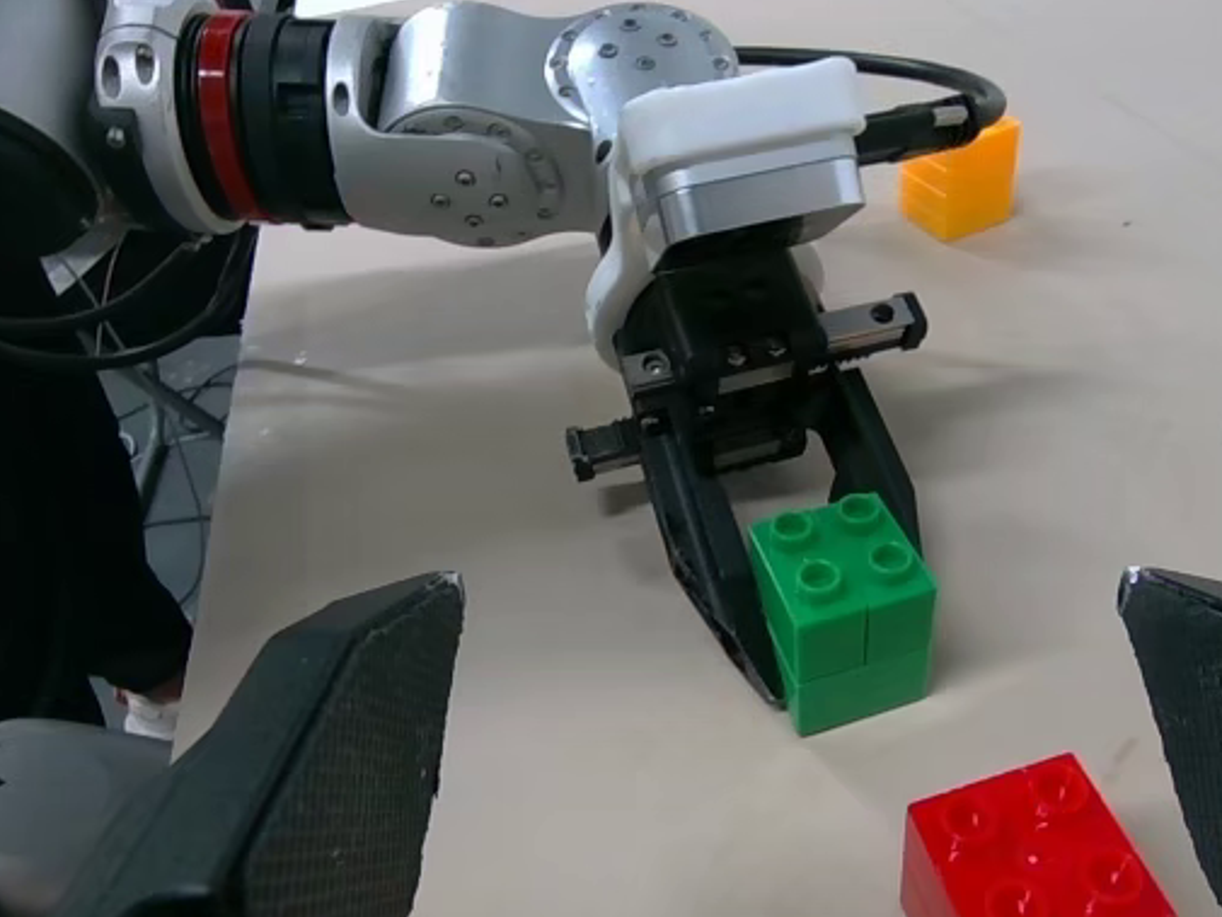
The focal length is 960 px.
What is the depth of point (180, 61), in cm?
25.0
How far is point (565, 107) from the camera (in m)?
0.25
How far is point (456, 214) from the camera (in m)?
0.27
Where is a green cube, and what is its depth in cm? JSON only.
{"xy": [838, 601], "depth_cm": 19.5}
